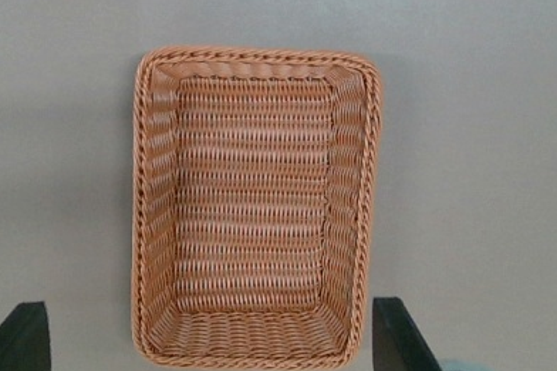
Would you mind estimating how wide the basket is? 24.0 centimeters
